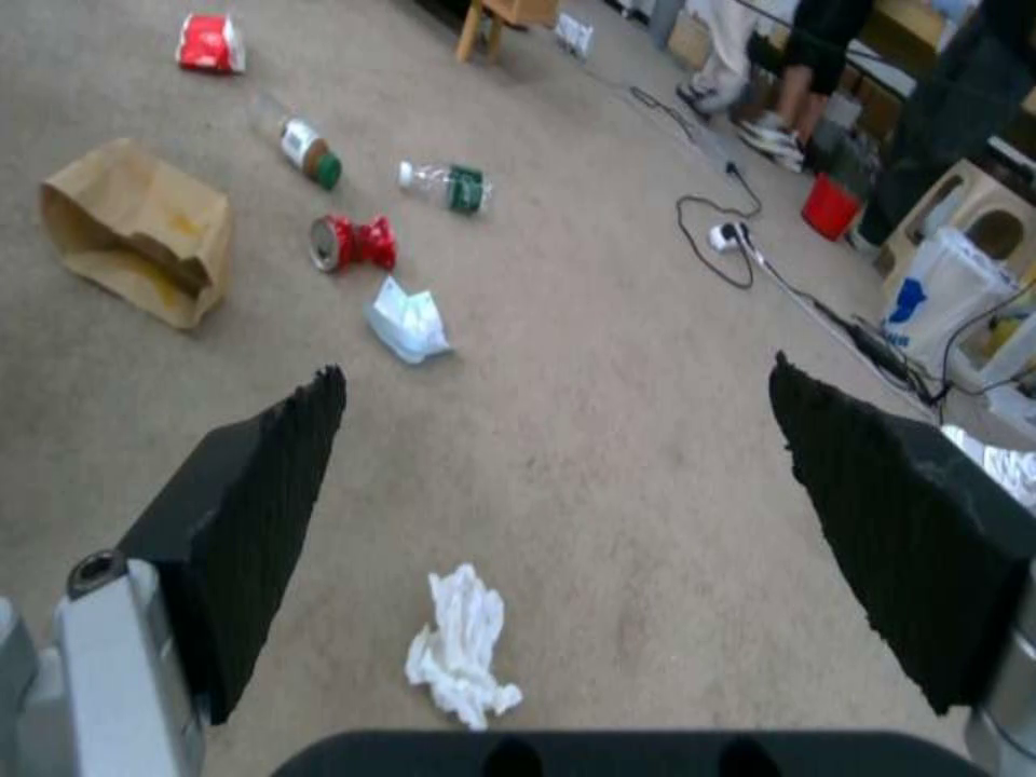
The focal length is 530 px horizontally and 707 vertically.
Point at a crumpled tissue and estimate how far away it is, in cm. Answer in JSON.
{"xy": [459, 649], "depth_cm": 46.9}
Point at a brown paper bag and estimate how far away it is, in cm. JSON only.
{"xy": [140, 233], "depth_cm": 55.8}
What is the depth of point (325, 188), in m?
0.847
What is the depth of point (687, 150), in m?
2.135
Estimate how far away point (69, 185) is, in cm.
52.7
